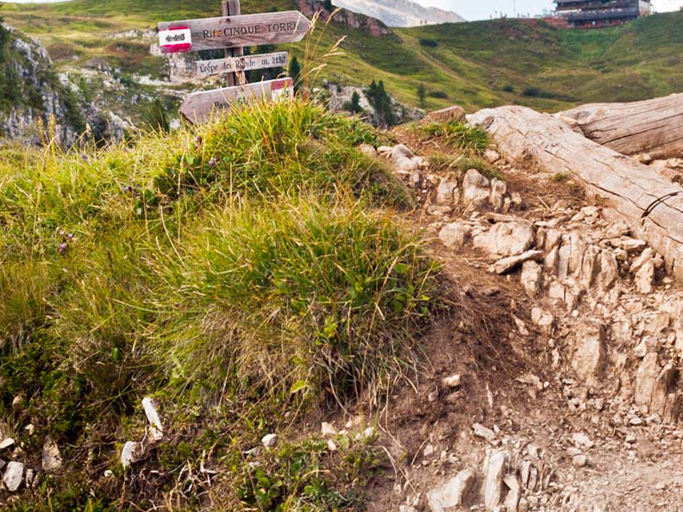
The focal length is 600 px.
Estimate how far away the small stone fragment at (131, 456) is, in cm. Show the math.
Edges: (131, 440), (131, 466)
Physical span ≈ 18.4 cm
Apparent span = 466 - 440 = 26 px
Distance = focal length * physical span / apparent span = 600 * 18.4 / 26 = 424.6 cm
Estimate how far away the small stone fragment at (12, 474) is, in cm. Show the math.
Edges: (13, 460), (13, 492)
Physical span ≈ 21.7 cm
Apparent span = 492 - 460 = 32 px
Distance = focal length * physical span / apparent span = 600 * 21.7 / 32 = 406.9 cm
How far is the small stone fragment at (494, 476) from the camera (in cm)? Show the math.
Edges: (496, 449), (490, 511)
Physical span ≈ 39.7 cm
Apparent span = sqrt((496 - 490)^2 + (511 - 449)^2) = 62 px
Distance = focal length * physical span / apparent span = 600 * 39.7 / 62 = 384.2 cm
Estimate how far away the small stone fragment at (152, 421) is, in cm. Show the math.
Edges: (147, 396), (156, 441)
Physical span ≈ 33.4 cm
Apparent span = sqrt((156 - 147)^2 + (441 - 396)^2) = 46 px
Distance = focal length * physical span / apparent span = 600 * 33.4 / 46 = 435.7 cm
